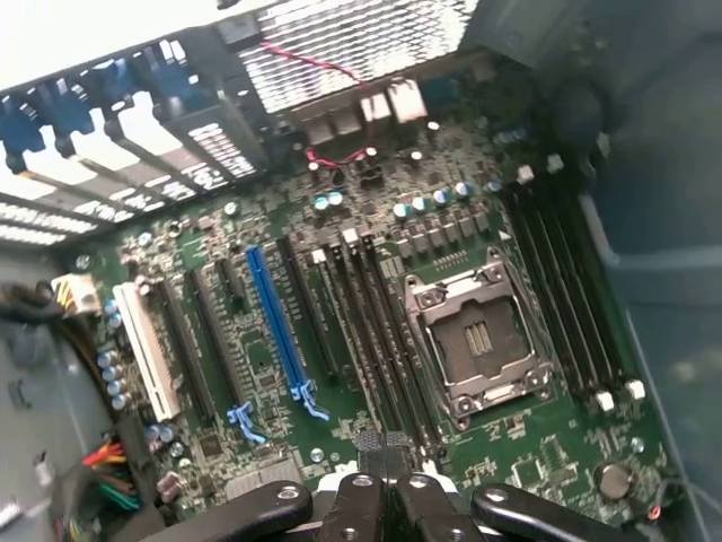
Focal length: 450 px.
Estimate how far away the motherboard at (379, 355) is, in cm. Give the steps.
Physical size ≈ 30.7 cm
Edges: (146, 438), (603, 277)
Size in pixels = sqrt((603 - 146)^2 + (438 - 277)^2) = 485 px
Depth = focal length * physical size / size in pixels = 450 * 30.7 / 485 = 28.5 cm
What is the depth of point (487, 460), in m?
0.28
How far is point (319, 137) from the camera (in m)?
0.27
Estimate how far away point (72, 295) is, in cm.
25.8
